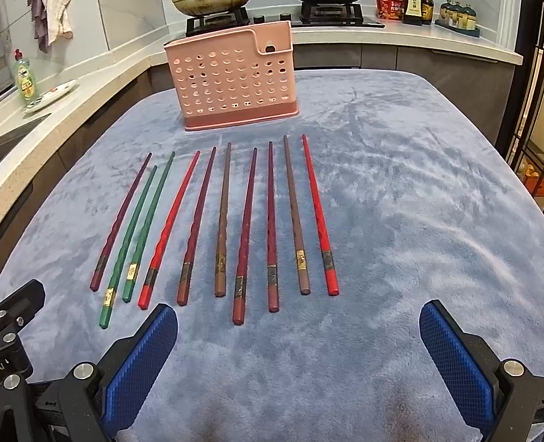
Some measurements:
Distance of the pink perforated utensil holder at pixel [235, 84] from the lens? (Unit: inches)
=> Approx. 15.8 inches.
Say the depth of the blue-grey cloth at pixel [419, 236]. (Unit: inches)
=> Approx. 9.4 inches.
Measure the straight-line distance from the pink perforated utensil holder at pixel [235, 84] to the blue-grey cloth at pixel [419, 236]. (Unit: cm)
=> Approx. 32.5 centimetres.
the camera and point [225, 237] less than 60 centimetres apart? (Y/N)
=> Y.
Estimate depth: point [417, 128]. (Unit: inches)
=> Approx. 15.0 inches.
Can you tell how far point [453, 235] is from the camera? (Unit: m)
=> Approx. 0.233 metres.
